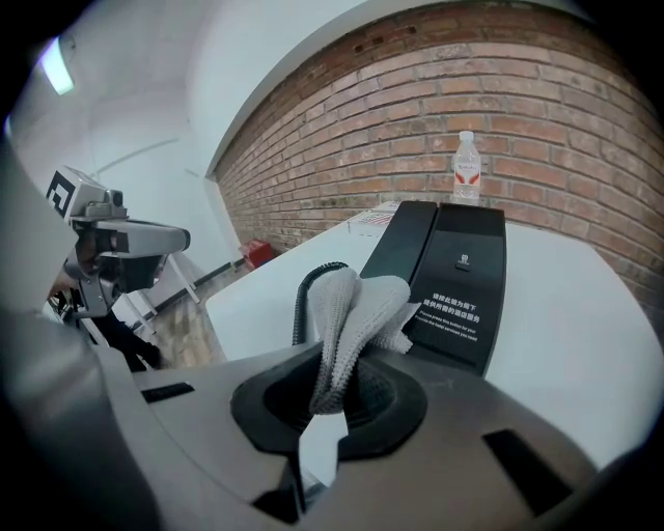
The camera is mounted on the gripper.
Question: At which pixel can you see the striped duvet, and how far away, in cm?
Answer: Striped duvet not found.

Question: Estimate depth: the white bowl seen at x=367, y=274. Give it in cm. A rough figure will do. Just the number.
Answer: No white bowl visible.

Question: Work out whether the surface at x=336, y=260 or the surface at x=219, y=280 is the more distant one.
Answer: surface at x=219, y=280

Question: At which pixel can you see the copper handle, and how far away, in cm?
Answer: Copper handle not found.

